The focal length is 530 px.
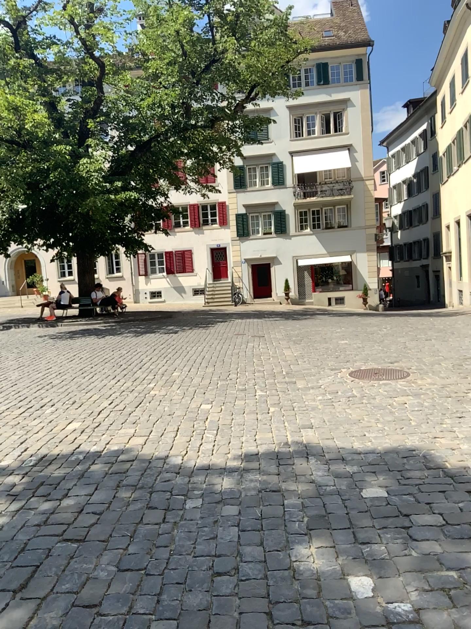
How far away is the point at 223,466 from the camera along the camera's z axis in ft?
13.2

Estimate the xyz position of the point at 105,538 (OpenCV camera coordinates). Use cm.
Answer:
(-76, 130, 304)

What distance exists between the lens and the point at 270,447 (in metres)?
4.39

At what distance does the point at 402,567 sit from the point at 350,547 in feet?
0.96

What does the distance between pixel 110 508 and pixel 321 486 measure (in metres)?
1.41

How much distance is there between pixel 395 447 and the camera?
4199mm

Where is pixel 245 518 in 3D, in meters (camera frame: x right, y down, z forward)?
(0.05, 1.25, 3.19)

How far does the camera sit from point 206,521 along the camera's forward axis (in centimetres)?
318

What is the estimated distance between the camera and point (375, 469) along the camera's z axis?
3.82 m

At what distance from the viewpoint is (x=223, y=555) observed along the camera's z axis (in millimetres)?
2793

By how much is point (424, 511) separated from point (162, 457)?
2.10m

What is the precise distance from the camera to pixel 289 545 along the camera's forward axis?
2865mm

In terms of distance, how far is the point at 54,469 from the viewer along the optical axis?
4195mm

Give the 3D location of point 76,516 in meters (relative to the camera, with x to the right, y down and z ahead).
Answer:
(-1.02, 1.29, 3.35)

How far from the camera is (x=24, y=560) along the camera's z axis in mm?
2850
